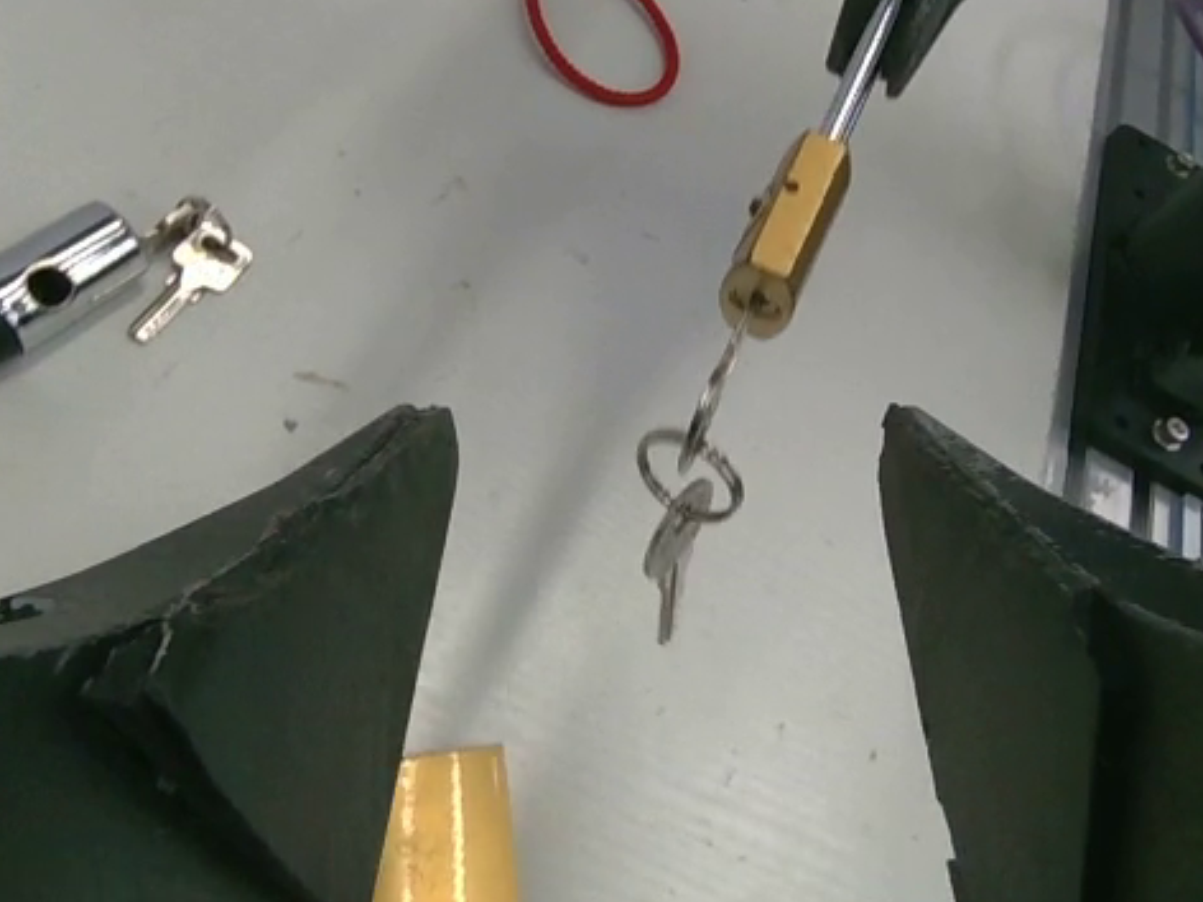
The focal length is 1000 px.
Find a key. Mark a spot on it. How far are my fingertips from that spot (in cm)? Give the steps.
Where the fingertips would meet: pixel (661, 429), depth ≈ 14.9 cm
Key: pixel (210, 261), depth ≈ 29.4 cm
Forward = object depth − fingertip depth = 29.4 − 14.9 = 14.5 cm
Right of the fingertips ≈ -13.3 cm
Down from the fingertips ≈ -3.2 cm
Total distance = √(forward² + right² + down²) = √(14.5² + (-13.3)² + (-3.2)²) = 19.9 cm
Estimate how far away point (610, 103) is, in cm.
38.8
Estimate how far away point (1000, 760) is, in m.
0.094
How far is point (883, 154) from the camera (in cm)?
43.1
